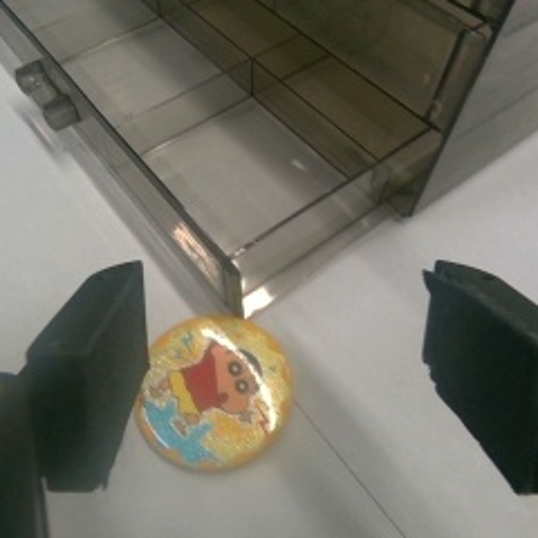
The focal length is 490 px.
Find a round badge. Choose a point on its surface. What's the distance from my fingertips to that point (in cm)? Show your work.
Where the fingertips would meet: pixel (282, 296), depth ≈ 11.2 cm
Round badge: pixel (216, 397), depth ≈ 13.1 cm
Ahead = object depth - fingertip depth = 13.1 - 11.2 = 1.9 cm
Right of the fingertips ≈ -1.6 cm
Down from the fingertips ≈ 2.8 cm
Distance = √(ahead² + right² + down²) = √(1.9² + (-1.6)² + 2.8²) = 3.7 cm
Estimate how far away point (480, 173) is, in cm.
18.4
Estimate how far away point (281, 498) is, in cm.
12.5
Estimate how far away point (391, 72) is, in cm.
14.5
